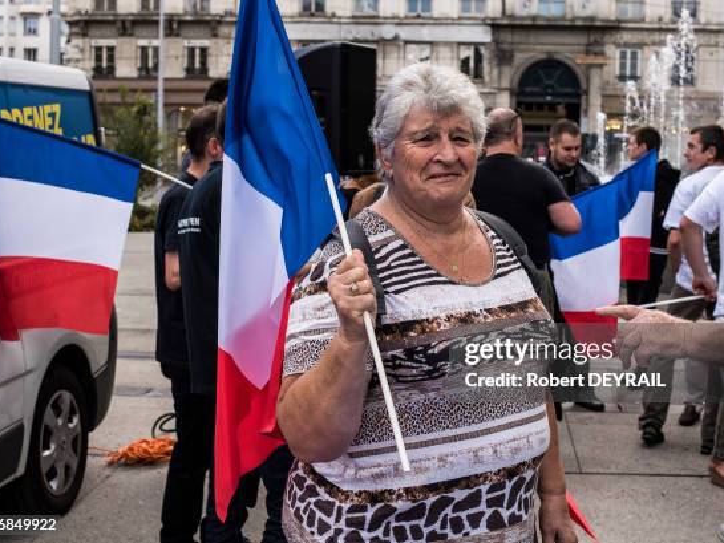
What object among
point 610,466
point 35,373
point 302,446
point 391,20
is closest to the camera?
point 302,446

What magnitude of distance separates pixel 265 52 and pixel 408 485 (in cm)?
121

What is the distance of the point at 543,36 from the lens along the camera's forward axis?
170ft

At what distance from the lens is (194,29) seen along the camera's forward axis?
54.2m

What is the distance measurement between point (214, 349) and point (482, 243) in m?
1.80

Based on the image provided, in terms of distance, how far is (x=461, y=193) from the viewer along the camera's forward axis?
2518 millimetres

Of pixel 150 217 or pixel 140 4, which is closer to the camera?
pixel 150 217

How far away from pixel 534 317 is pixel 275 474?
5.89 feet

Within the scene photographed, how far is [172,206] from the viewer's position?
4693 mm

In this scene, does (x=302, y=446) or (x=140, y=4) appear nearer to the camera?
(x=302, y=446)

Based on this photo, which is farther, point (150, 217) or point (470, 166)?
point (150, 217)

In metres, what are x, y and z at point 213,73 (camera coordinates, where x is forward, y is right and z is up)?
(54.18, -8.10, 10.78)

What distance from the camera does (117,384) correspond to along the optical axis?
822cm

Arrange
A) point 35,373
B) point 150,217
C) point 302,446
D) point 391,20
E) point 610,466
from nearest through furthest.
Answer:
point 302,446, point 35,373, point 610,466, point 150,217, point 391,20

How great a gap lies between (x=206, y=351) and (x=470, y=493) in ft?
6.42

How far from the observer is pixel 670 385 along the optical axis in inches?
102

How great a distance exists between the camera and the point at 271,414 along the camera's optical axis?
2902mm

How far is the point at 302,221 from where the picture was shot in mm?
2811

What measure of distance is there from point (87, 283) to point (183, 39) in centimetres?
5236

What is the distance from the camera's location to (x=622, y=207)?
705cm

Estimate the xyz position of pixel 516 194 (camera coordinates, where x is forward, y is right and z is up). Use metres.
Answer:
(5.67, 0.88, 0.44)

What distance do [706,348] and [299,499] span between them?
108 centimetres

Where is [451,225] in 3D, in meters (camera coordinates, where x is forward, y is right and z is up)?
(2.57, 0.23, 0.12)
